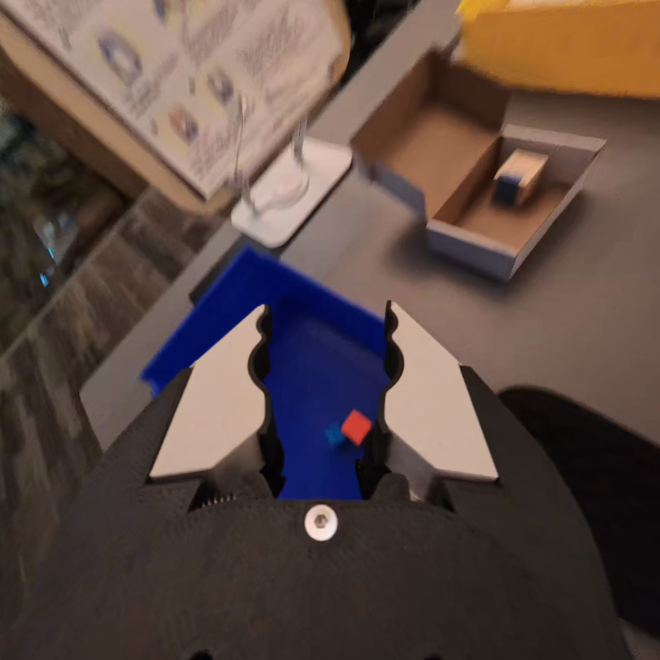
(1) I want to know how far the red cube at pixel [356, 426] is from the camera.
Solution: about 12 inches
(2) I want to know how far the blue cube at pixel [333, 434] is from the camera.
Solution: about 12 inches
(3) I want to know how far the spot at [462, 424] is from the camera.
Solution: about 3 inches
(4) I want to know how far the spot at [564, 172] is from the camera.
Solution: about 13 inches
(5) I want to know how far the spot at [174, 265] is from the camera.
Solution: about 70 inches
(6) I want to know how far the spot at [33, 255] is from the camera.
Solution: about 106 inches
